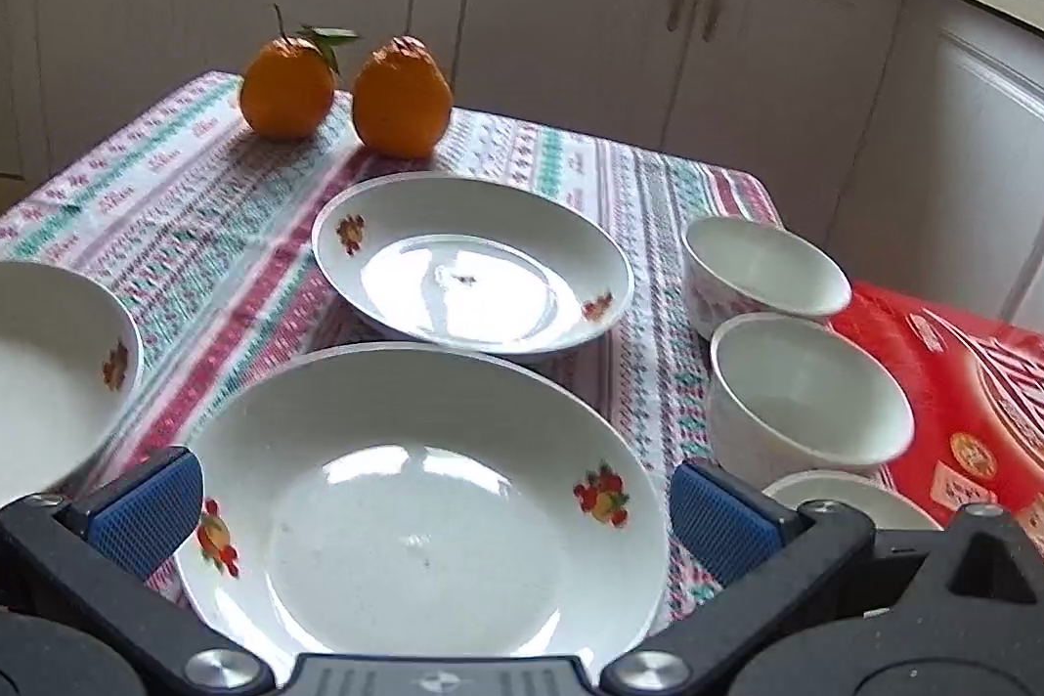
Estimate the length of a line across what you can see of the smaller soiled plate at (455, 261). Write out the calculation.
Physical size ≈ 17.9 cm
Edge pixels: (311, 237), (631, 292)
Apparent size = √((631 - 311)² + (292 - 237)²) = 325 px
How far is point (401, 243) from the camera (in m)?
0.453
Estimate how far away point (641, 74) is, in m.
1.155
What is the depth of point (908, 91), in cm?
99.2
